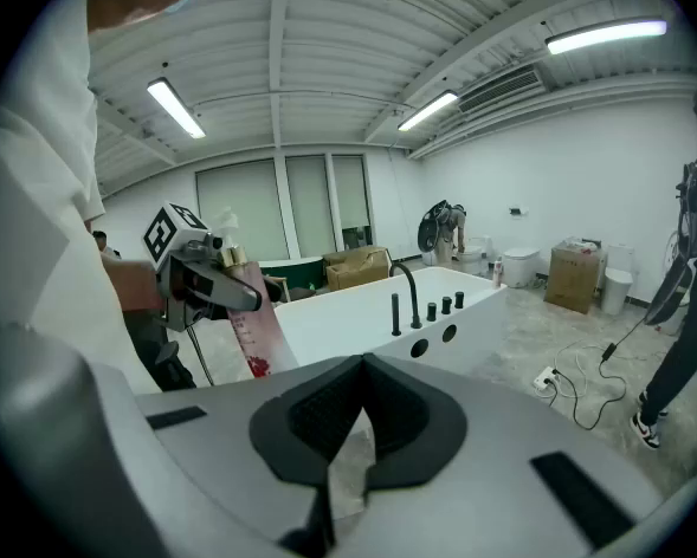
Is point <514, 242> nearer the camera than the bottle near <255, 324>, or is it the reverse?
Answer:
The bottle near <255, 324>
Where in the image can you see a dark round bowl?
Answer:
Not in view
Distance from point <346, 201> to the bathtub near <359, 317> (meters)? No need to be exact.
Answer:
Roughly 3.1 m
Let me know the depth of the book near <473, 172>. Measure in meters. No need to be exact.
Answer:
Can't see any book
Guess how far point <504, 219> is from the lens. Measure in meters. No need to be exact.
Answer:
Roughly 2.3 m
